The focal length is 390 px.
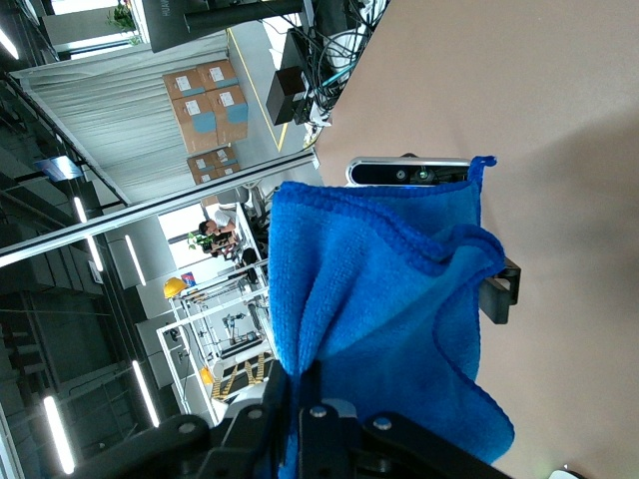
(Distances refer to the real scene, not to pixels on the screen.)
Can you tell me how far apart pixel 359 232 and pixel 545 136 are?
19.60 inches

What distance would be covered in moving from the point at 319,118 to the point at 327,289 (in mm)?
1081

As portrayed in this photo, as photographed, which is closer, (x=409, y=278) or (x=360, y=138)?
(x=409, y=278)

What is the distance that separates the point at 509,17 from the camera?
0.515 m

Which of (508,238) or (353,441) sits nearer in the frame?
(353,441)

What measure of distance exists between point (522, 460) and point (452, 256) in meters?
0.934

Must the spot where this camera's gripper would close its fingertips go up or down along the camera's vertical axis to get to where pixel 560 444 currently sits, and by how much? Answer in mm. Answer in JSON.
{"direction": "down", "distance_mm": 322}

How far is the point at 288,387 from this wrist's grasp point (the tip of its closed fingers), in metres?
0.021

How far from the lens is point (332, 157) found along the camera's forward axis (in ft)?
4.175

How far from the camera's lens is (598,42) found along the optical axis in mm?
428

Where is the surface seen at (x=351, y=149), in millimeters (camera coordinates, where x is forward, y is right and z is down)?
(1120, 87, -266)

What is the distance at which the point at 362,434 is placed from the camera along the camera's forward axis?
0.359ft

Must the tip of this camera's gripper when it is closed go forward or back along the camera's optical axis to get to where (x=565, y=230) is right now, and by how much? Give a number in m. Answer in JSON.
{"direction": "forward", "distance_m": 0.386}

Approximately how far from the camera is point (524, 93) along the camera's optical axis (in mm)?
534

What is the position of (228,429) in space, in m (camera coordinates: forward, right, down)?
(0.113, -0.028, 0.056)

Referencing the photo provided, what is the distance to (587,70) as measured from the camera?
448mm

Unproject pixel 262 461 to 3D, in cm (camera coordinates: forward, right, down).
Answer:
(9.7, -1.5, 5.6)

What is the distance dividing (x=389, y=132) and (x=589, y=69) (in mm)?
478

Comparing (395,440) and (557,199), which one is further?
(557,199)

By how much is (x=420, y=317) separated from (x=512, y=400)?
31.64 inches

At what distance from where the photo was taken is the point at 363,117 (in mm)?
986

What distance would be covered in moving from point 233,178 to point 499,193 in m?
0.975

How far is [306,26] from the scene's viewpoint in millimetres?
1014

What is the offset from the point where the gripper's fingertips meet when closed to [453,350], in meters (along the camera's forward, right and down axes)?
(0.006, 0.069, -0.011)

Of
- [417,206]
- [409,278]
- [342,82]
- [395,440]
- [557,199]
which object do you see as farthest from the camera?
[342,82]

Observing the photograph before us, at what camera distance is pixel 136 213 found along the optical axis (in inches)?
50.86

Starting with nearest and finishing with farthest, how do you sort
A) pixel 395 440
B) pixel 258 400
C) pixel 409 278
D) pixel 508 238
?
1. pixel 395 440
2. pixel 258 400
3. pixel 409 278
4. pixel 508 238
